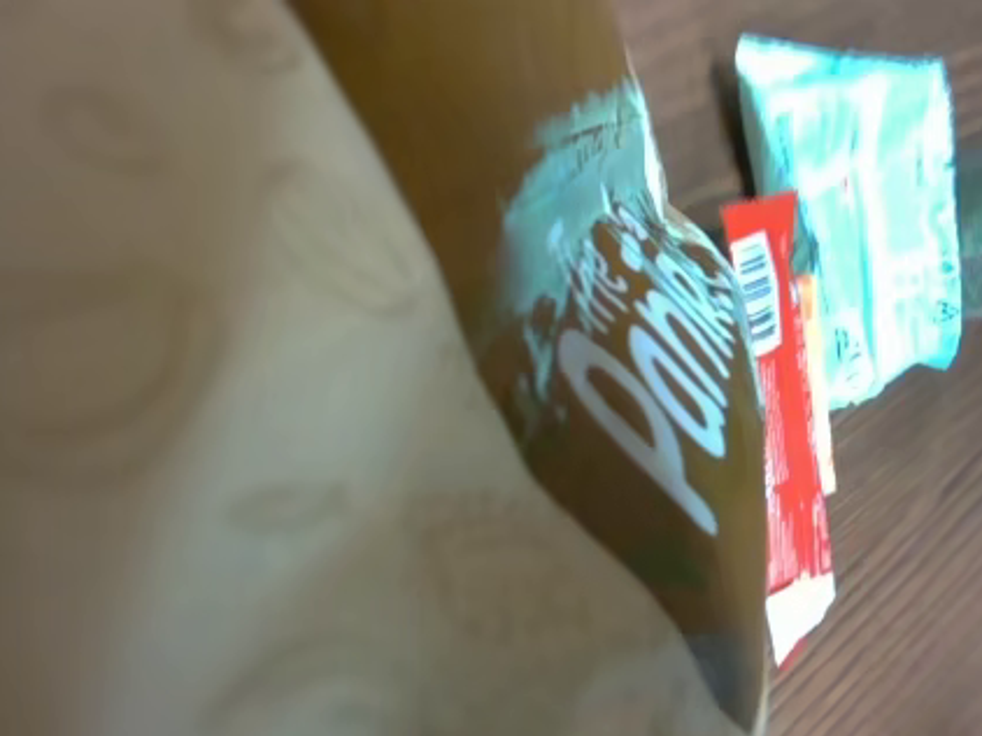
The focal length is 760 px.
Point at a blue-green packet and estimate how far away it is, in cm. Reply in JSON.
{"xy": [845, 115], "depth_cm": 23.0}
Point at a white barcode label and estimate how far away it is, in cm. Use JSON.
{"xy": [748, 248], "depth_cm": 20.2}
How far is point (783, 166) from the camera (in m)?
0.227
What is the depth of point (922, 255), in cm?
25.7
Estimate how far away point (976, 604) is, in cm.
34.8
